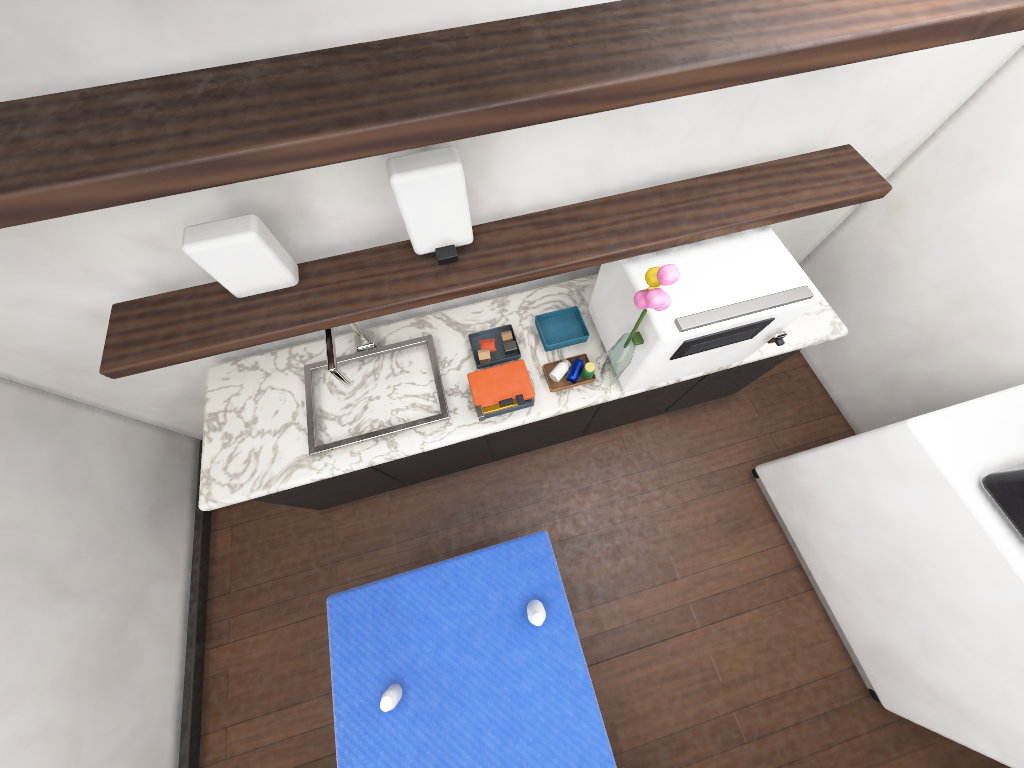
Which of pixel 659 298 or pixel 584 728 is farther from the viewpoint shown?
pixel 584 728

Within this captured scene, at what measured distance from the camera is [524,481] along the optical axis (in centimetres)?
241.1

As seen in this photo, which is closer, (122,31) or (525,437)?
(122,31)

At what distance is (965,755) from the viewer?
6.045 ft

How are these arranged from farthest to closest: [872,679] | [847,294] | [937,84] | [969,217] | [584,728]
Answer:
[847,294] > [872,679] > [969,217] > [937,84] > [584,728]

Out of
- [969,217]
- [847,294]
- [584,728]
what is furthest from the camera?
[847,294]

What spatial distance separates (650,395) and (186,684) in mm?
2959

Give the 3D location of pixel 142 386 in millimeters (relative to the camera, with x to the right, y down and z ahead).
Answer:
(-1890, 13, 1845)

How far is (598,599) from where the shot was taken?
7.011ft

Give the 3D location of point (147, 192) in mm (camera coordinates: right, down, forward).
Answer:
(-677, -356, 670)

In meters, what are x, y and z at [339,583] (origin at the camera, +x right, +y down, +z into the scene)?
(-1.047, 1.211, 2.190)

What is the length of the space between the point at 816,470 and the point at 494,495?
1801mm

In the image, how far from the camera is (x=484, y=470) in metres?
2.444

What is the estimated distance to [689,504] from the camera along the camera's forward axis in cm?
233.9

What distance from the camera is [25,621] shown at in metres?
1.423

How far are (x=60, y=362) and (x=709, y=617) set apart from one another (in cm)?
346.1

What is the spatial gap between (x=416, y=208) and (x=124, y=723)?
8.622 feet

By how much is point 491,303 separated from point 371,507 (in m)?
1.550

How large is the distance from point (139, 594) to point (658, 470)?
9.862 feet

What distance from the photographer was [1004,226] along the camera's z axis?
5.286 ft

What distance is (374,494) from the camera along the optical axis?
7.694 feet

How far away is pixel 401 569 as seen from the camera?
2.215m

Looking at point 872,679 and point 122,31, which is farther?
point 872,679
